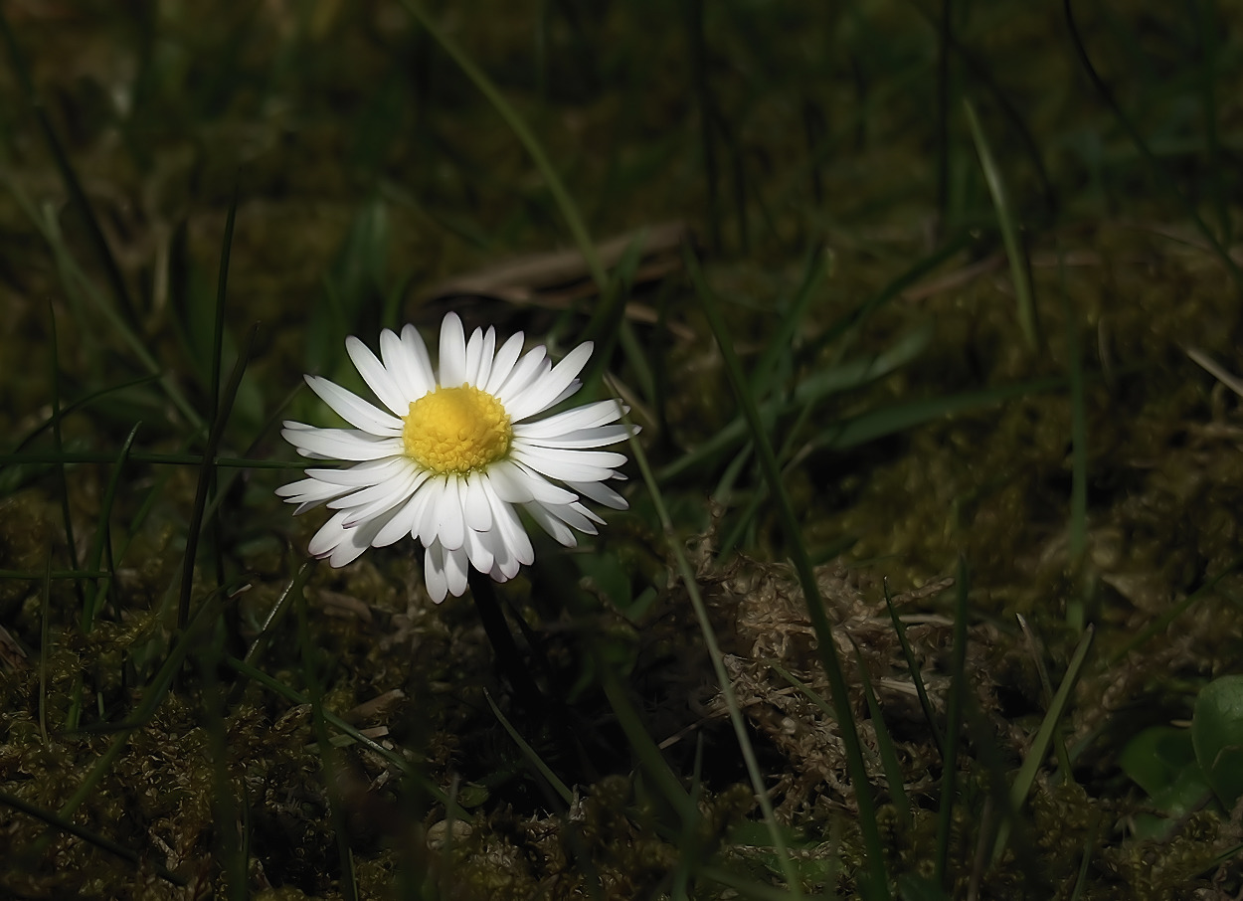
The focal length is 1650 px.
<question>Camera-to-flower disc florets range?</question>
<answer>approx. 4.2 inches</answer>
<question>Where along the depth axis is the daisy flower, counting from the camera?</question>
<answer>approx. 4.2 inches</answer>
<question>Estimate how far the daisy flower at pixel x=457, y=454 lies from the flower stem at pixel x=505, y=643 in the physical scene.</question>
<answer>approx. 0.5 inches</answer>
